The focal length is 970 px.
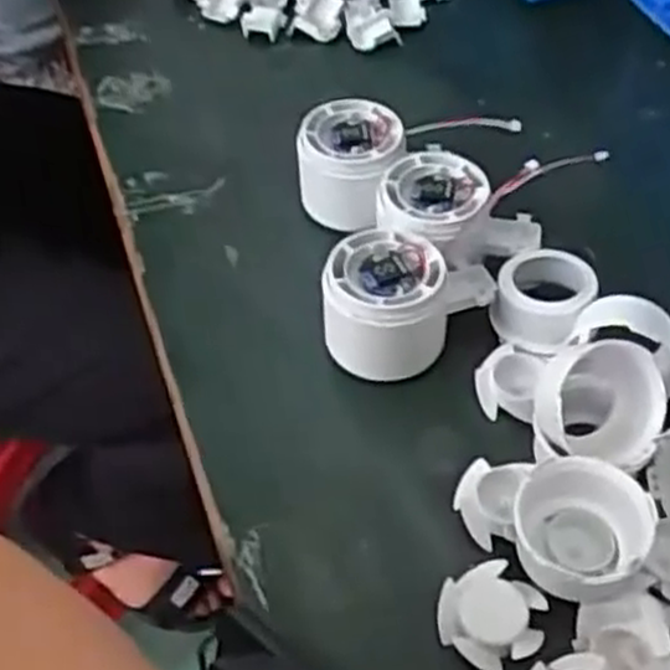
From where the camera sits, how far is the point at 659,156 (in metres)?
0.69

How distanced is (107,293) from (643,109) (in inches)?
16.14

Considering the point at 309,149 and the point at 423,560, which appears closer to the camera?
the point at 423,560

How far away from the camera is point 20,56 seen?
1.35 metres

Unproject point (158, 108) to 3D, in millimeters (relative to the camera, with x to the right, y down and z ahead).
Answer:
(-117, -151, 648)

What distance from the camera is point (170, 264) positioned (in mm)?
523

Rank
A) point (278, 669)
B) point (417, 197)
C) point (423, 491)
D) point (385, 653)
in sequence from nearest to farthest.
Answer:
point (278, 669) < point (385, 653) < point (423, 491) < point (417, 197)

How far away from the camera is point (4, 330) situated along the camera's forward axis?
742mm

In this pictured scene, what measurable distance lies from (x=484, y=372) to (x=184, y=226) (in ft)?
0.63

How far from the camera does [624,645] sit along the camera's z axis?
0.36 m

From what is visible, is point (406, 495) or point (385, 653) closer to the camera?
point (385, 653)

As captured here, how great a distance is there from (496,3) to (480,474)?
0.41m

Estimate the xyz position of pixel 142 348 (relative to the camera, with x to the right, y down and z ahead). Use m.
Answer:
(-0.144, 0.010, 0.737)

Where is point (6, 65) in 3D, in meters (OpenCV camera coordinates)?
(-0.461, -0.381, 1.382)

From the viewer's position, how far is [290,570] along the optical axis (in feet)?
1.34

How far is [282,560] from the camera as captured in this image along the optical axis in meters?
0.41

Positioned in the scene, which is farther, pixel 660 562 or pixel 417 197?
pixel 417 197

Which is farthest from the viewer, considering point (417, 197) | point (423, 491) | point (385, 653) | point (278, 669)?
point (417, 197)

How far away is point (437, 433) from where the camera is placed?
438 millimetres

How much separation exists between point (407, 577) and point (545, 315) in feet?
0.47

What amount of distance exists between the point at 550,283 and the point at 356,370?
111mm

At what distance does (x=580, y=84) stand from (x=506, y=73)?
0.173 feet

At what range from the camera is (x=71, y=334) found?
745 millimetres
